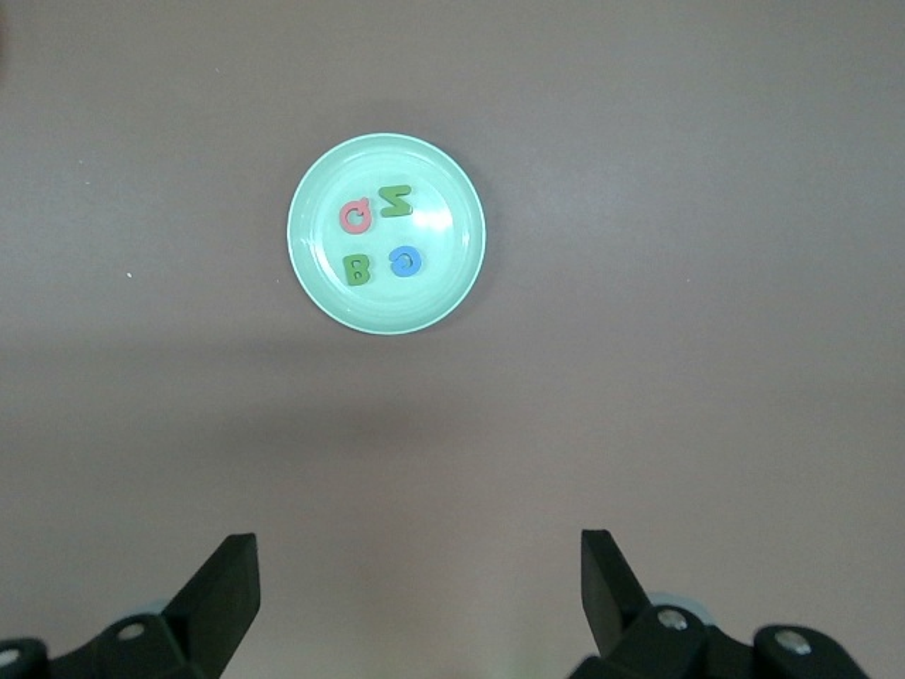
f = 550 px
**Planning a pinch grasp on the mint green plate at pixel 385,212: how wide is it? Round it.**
8 inches

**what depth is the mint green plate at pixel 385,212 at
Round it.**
22 inches

